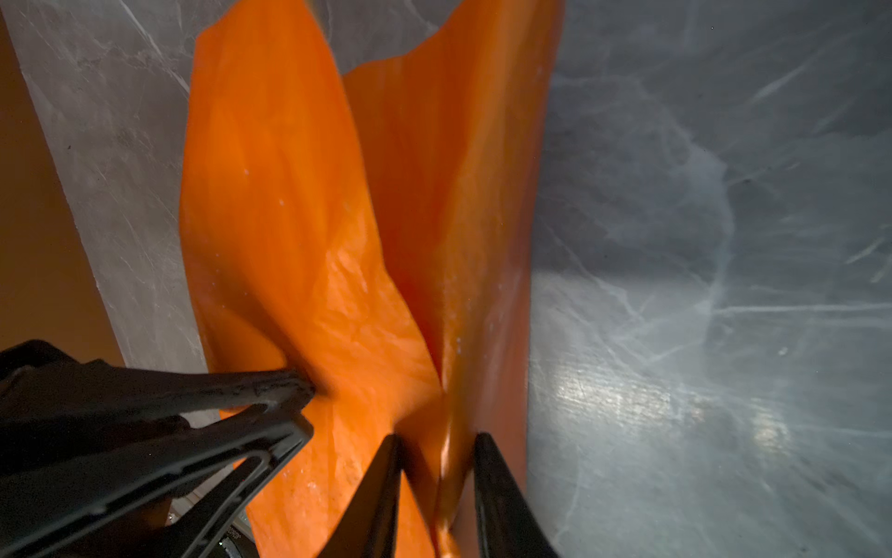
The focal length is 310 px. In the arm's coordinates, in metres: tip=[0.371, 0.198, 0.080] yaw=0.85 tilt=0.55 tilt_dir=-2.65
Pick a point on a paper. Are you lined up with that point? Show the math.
Paper: pixel (290, 216)
Where the gripper would land: (438, 451)
Error right in the picture ≈ -0.045 m
Error up in the picture ≈ 0.065 m
Picture right, in the arm's axes = (cos(yaw), sin(yaw)) = (cos(0.85), sin(0.85)) = (0.660, 0.751)
Picture up, in the arm's axes = (-sin(yaw), cos(yaw)) = (-0.751, 0.660)
Move = error right × picture right + error up × picture up = -0.045 × (0.660, 0.751) + 0.065 × (-0.751, 0.660) = (-0.079, 0.009) m
New position = tip + move = (0.371, 0.198) + (-0.079, 0.009) = (0.292, 0.207) m
Length of the move = √((-0.079)² + 0.009²) = 0.080 m
Lined up (within 0.02 m)? 0.080 ≥ 0.02, so no
